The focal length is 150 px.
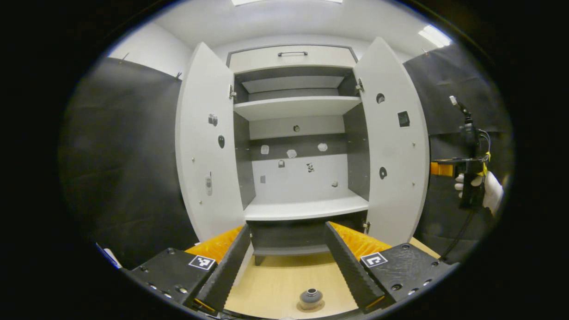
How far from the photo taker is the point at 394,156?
0.298m

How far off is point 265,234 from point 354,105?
0.755m

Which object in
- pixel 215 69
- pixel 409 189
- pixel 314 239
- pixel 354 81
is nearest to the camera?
pixel 409 189

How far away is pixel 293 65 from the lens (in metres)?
0.420

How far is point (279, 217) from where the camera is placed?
0.451m

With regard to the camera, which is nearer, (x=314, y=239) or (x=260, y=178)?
(x=314, y=239)

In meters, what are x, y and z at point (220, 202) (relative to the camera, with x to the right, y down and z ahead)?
(-0.159, 0.121, 0.329)

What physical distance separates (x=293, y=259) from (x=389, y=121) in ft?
2.385

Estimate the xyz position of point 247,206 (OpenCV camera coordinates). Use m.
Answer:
(-0.154, 0.214, 0.565)

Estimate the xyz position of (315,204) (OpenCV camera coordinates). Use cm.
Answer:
(12.0, 19.7, 54.4)

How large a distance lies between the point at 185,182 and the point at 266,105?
0.392 metres

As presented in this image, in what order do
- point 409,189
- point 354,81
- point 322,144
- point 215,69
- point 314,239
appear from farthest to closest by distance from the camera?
point 322,144, point 314,239, point 354,81, point 215,69, point 409,189

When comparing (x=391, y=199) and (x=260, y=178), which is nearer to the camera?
(x=391, y=199)

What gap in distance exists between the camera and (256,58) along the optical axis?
420 millimetres

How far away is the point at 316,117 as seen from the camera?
69.4 cm

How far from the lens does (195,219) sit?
21.8 centimetres

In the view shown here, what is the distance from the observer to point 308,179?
713 mm

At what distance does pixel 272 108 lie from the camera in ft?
1.734

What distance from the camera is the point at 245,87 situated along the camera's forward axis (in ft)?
1.939

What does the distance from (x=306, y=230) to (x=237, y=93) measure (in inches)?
29.07

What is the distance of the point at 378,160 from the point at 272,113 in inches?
17.93

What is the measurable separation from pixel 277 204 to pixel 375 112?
1.722 ft
